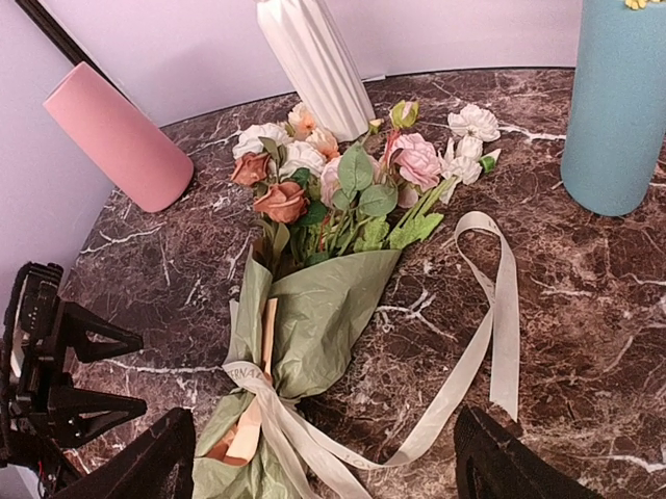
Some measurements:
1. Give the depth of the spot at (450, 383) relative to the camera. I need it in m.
Approximately 0.268 metres.
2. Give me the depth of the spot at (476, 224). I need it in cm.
Approximately 32.3 centimetres.
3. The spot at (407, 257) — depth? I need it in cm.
Approximately 34.6 centimetres.
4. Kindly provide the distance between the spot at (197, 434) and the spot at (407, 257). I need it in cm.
Approximately 29.0 centimetres.
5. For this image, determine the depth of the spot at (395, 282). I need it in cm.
Approximately 33.8 centimetres.
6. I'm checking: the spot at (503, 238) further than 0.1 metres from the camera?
Yes.
